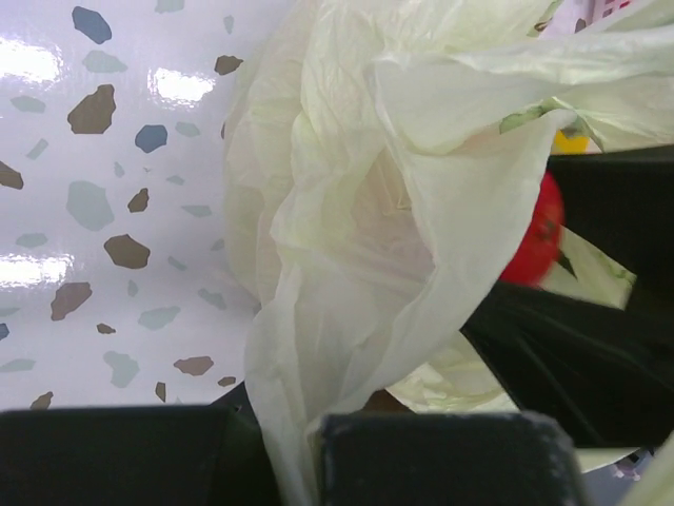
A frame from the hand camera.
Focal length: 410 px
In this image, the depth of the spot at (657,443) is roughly eleven centimetres.
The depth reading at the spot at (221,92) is twenty-one centimetres.
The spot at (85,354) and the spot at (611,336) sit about twenty-two centimetres from each other.
